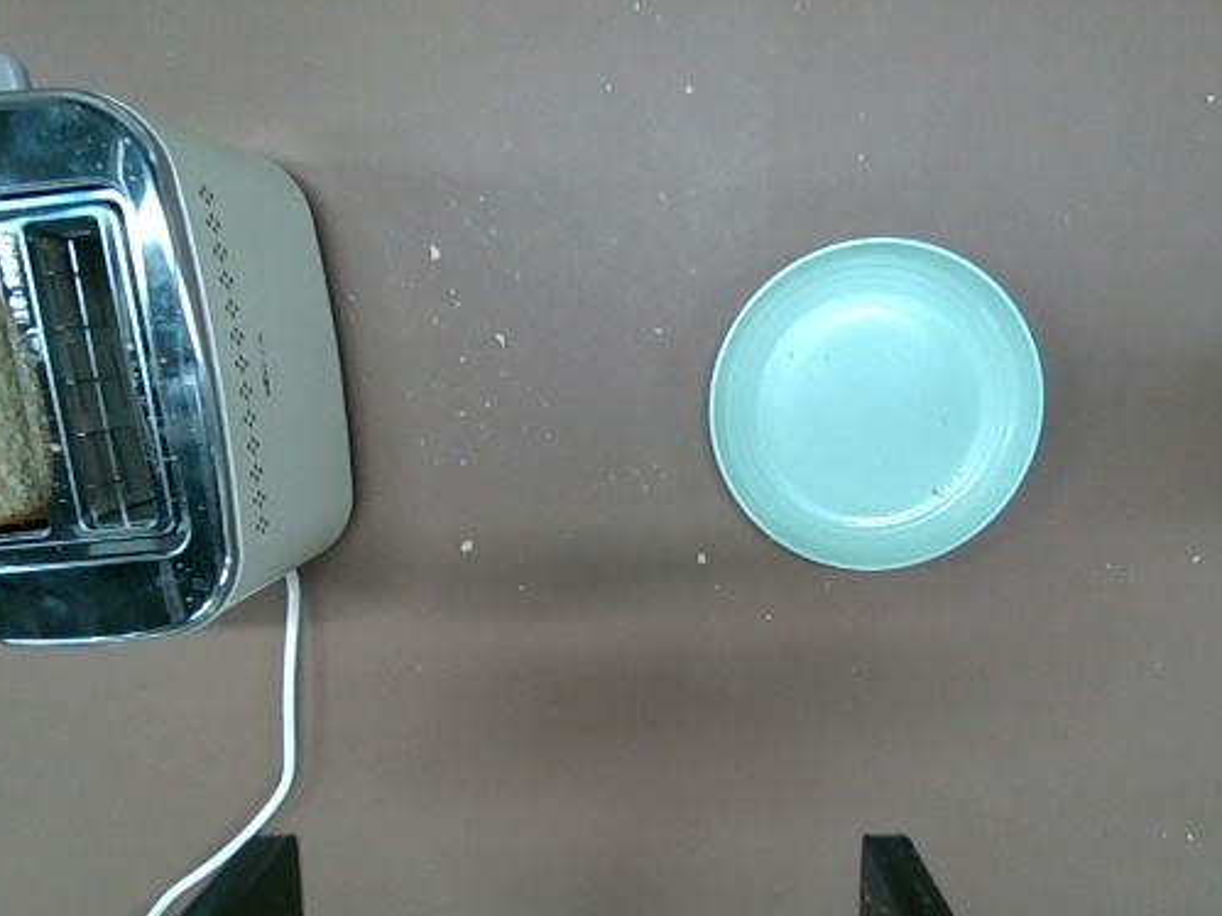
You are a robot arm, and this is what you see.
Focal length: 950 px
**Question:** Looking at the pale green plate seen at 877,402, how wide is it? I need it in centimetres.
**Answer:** 19.8 centimetres.

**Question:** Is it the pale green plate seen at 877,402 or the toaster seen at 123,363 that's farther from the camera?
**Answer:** The pale green plate.

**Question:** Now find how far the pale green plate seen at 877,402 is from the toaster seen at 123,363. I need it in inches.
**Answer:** 16.1 inches.

